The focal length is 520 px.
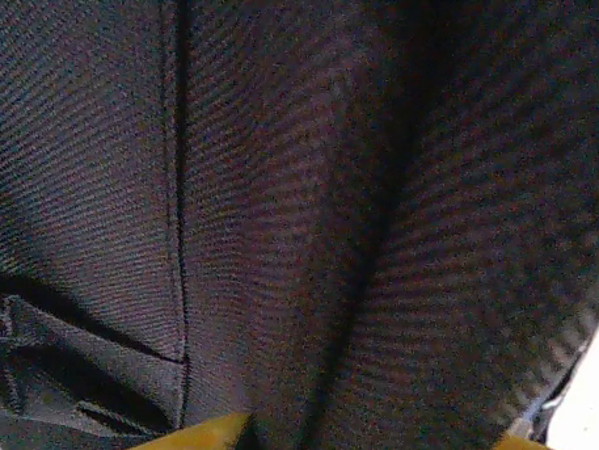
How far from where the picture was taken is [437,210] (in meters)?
0.06

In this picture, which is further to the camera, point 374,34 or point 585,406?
point 585,406

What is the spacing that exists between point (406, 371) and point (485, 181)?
27 millimetres

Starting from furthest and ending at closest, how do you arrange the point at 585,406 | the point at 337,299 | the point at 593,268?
the point at 585,406 > the point at 337,299 > the point at 593,268

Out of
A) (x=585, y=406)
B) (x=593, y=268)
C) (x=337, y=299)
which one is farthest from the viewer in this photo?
(x=585, y=406)

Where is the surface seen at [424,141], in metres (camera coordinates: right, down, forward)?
(0.015, -0.010, 0.060)

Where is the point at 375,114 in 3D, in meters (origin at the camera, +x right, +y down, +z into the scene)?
(0.009, -0.013, 0.063)

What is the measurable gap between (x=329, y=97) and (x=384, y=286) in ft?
0.08

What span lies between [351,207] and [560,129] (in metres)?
0.03

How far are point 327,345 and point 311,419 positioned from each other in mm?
13

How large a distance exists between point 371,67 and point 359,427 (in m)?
0.05

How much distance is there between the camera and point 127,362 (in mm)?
156

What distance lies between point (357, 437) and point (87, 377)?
4.89 inches

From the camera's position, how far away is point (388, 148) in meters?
0.06

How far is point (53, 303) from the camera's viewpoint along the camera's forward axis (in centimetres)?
16.3

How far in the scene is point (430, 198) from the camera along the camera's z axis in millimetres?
60

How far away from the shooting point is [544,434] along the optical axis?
0.15m

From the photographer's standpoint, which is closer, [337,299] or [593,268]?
[593,268]

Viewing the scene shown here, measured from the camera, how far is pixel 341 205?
69 millimetres

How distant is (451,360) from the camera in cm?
6.0

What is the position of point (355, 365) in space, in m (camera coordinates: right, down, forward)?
(0.008, 0.020, 0.072)

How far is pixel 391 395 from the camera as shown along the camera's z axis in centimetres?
6.7
